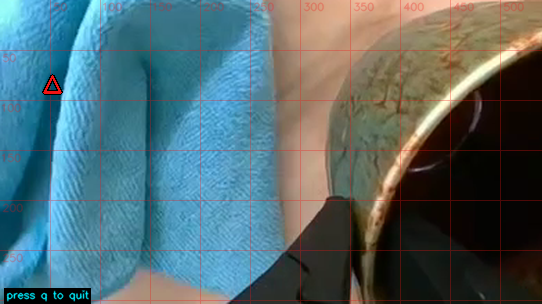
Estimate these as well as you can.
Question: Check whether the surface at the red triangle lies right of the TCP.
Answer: No.

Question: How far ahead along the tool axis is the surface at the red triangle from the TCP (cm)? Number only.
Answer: 6.2

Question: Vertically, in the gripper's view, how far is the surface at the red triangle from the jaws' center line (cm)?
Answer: 2.0 up

